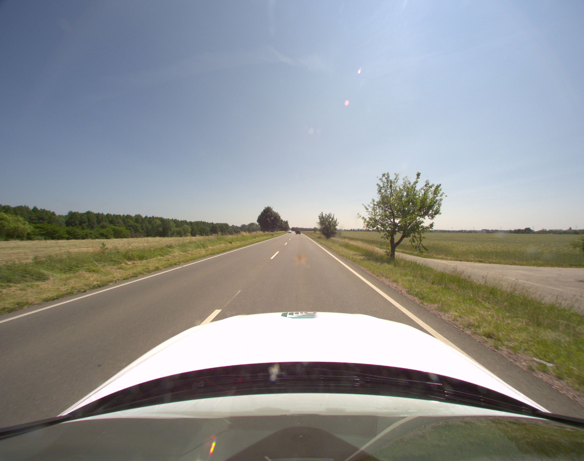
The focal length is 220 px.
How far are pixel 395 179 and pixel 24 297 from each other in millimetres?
16428

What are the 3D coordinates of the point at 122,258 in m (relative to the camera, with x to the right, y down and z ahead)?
(-7.65, 1.29, 9.62)

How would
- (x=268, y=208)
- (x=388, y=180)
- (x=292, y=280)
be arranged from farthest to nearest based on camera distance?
(x=268, y=208) > (x=388, y=180) > (x=292, y=280)

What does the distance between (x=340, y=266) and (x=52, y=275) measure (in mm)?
9790

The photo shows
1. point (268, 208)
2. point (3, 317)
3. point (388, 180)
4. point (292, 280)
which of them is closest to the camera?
point (3, 317)

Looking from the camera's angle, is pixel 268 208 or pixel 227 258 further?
pixel 268 208

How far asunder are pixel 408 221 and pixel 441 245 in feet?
42.1

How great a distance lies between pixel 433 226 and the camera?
42.4 feet

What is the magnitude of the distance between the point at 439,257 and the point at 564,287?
9.79m

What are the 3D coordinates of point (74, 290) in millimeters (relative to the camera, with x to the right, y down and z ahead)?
(-5801, 1580, 5708)

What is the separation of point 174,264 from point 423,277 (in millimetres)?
10462

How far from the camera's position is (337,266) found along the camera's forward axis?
9247 millimetres

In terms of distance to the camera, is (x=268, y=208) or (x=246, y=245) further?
(x=268, y=208)

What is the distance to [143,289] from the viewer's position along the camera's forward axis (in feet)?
19.1

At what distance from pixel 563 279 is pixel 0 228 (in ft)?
305

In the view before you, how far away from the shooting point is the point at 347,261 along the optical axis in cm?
1048

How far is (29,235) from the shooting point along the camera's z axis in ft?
181

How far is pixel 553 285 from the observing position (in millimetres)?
10125

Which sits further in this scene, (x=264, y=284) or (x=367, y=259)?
(x=367, y=259)

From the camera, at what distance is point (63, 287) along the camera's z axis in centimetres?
600

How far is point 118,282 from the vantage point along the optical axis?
688 cm

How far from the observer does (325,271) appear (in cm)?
821

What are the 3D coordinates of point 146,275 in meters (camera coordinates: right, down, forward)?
(-5.47, 1.65, 7.97)
